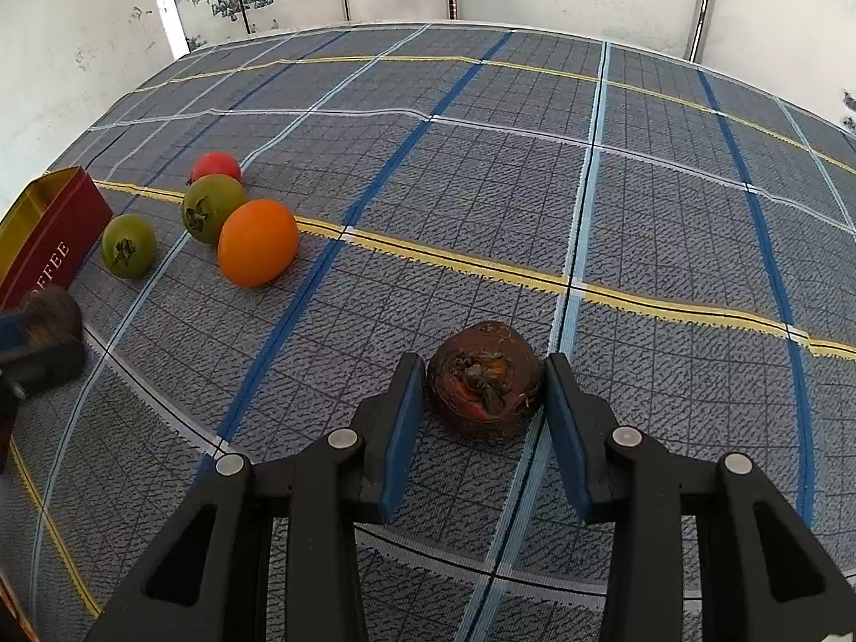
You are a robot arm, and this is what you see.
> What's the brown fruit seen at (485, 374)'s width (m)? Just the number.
0.033
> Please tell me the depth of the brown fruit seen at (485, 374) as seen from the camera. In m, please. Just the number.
0.105
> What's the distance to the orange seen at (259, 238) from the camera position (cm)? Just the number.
13.7
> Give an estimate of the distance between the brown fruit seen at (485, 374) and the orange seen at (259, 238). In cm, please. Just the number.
10.4
